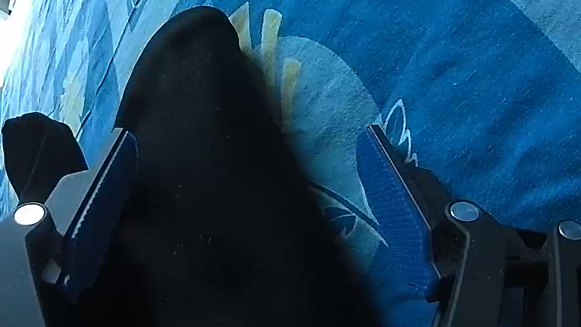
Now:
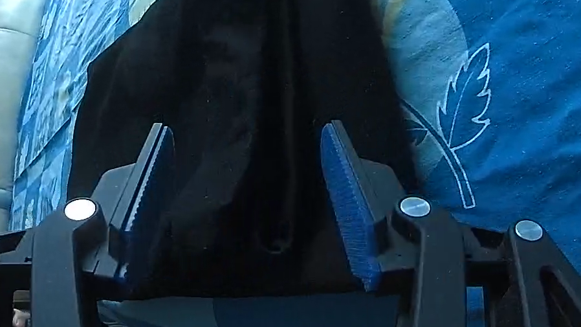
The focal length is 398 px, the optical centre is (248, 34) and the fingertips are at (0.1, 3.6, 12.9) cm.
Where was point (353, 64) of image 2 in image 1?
[251, 162]
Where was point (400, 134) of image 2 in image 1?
[326, 226]
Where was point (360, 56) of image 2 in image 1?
[262, 148]
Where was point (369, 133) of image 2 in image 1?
[294, 231]
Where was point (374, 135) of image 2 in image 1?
[302, 232]
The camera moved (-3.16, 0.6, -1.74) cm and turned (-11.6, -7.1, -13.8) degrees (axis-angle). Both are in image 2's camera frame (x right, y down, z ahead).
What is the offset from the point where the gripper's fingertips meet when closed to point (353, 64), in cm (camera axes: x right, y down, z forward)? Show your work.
Same point in image 1: (251, 162)
Lens distortion: small
Without the rotation = (251, 162) rotated by (11.6, 7.1, 13.8) degrees = (279, 81)
Shift in x = 279 − 353 = -74 px
Pixels from centre = 279 − 248 = 31 px
Depth = (focal length × move right − pixels from centre × move ahead) / shift = (398 × (-3.16) − 31 × (-1.74)) / (-74) = (-1257.68 − (-53.94)) / (-74) = -1203.74 / (-74) = 16.3 cm
Right of the camera ≈ 4.5 cm
Down from the camera ≈ 1.3 cm
From the fingertips = (right, down, depth) − fingertips = (4.5, 1.3, 16.3) − (0.1, 3.6, 12.9) = (4.4, -2.3, 3.4) cm
Between the fingers? no
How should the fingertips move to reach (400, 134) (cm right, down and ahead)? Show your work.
Same point in image 1: (326, 226)
Lens distortion: too large to triangulate
Estimated depth ≈ 13.6 cm
Right of the camera ≈ 5.6 cm
Down from the camera ≈ 3.7 cm
From the fingertips = (right, down, depth) − fingertips = (5.6, 3.7, 13.6) − (0.1, 3.6, 12.9) = (5.5, 0.1, 0.7) cm
Between the fingers? no
